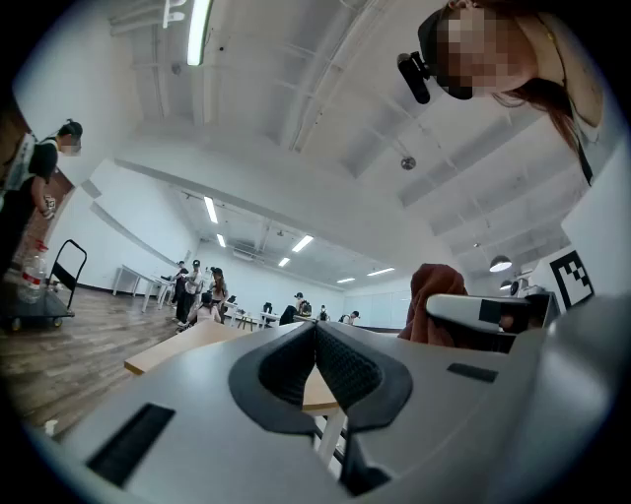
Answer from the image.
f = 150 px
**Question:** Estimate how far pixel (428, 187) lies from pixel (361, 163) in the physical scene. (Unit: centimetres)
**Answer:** 150 centimetres

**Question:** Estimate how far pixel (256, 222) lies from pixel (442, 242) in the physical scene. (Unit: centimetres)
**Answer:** 591 centimetres

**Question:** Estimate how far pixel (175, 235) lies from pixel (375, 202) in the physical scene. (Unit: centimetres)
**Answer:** 615 centimetres

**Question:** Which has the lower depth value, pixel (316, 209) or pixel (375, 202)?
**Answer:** Pixel (316, 209)

